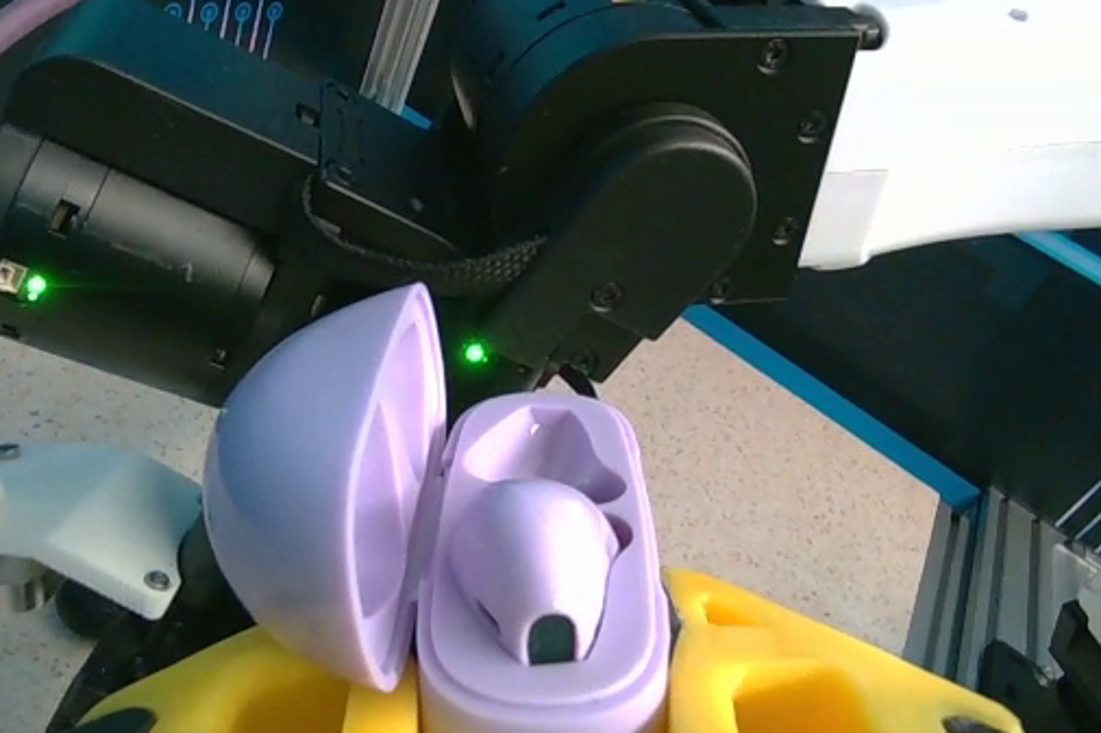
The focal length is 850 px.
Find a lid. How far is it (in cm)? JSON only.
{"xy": [327, 442], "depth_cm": 7.1}
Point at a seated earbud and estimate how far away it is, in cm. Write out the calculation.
Position in the image: (536, 549)
Endpoints: (507, 652), (550, 481)
Size in the image = sqrt((550 - 507)^2 + (652 - 481)^2) = 176 px
Actual size: about 1.5 cm
Distance from the camera = focal length * actual size / size in the image = 850 * 1.5 / 176 = 7.2 cm
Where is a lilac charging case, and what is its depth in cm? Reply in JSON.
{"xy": [342, 490], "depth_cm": 6.8}
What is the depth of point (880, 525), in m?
0.639
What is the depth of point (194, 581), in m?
0.201
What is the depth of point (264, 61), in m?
0.176
